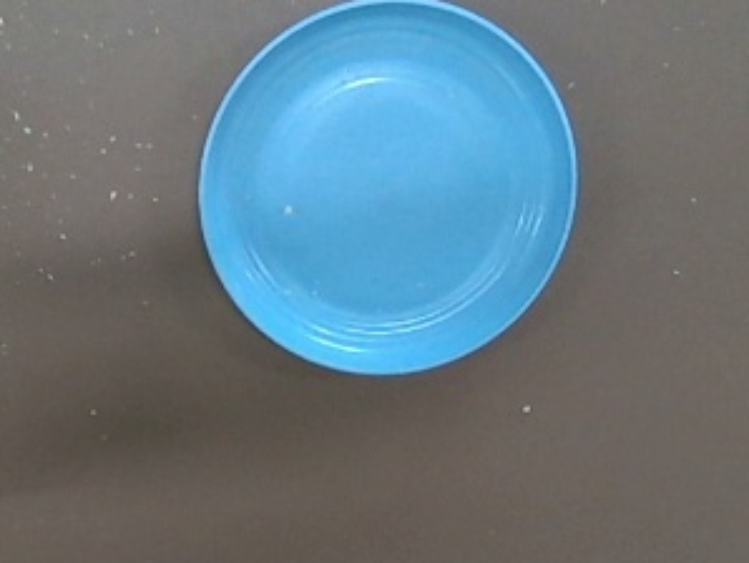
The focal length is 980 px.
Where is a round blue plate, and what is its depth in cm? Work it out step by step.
Location: (390, 167)
Edge pixels: (199, 185), (576, 185)
Span in pixels = 576 - 199 = 377 px
Physical span: about 19.8 cm
Depth = focal length * physical span / span in pixels = 980 * 19.8 / 377 = 51.5 cm
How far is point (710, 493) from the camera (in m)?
0.597
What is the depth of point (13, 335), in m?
0.555
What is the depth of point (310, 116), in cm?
51.2
